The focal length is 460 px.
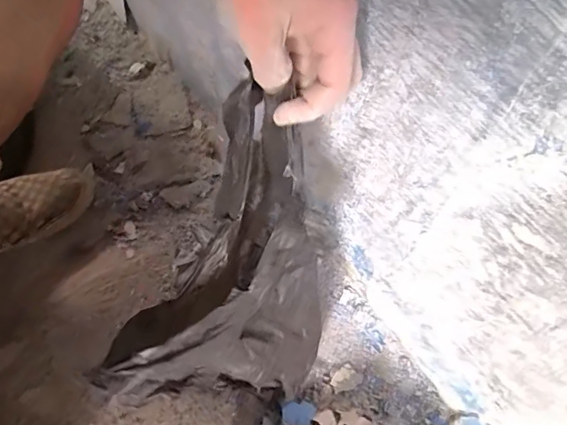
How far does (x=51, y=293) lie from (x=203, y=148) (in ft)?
0.88

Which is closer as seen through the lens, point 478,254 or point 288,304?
point 478,254

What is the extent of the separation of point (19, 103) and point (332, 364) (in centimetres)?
37.2

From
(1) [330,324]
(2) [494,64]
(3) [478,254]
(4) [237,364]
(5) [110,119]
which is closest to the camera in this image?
(2) [494,64]

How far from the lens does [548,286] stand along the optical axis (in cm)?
27.7

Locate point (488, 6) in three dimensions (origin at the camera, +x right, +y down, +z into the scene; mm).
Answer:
(97, -98, 226)

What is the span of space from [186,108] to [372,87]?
39.3 centimetres

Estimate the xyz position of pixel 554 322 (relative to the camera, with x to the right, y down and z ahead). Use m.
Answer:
(0.162, 0.066, 0.286)

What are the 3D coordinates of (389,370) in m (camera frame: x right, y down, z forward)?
(0.108, 0.163, 0.479)

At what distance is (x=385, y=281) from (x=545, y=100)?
25.3 centimetres

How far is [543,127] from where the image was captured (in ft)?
0.76

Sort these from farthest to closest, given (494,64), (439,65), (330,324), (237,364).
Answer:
(330,324), (237,364), (439,65), (494,64)

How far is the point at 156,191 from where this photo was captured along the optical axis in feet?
1.90

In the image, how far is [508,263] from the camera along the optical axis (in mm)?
296

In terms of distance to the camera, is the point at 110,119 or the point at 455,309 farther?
the point at 110,119

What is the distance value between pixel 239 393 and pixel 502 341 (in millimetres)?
244

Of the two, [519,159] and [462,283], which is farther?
[462,283]

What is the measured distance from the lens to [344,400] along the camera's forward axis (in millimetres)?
458

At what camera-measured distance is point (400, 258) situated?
40.1 centimetres

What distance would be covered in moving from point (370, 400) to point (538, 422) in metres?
0.15

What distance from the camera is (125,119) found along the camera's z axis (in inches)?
25.54

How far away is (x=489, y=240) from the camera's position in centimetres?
29.9

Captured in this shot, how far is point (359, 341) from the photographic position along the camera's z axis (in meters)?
0.49
